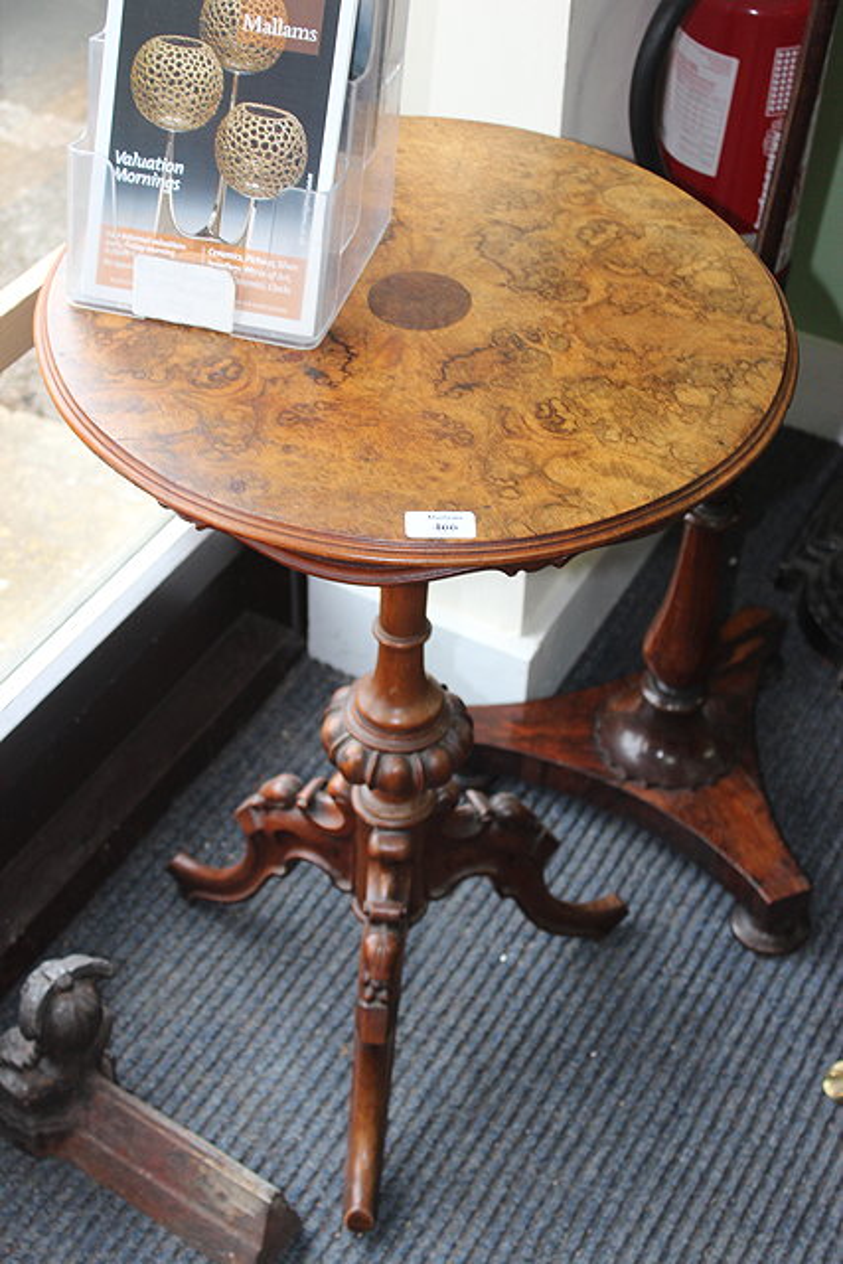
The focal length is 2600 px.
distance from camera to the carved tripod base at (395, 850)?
around 2.06 meters
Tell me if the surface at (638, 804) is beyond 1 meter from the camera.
yes
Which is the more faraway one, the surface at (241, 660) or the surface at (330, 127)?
the surface at (241, 660)
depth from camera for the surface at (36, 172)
around 2.23 meters
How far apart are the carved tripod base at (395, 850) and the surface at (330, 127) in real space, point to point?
around 0.60 meters
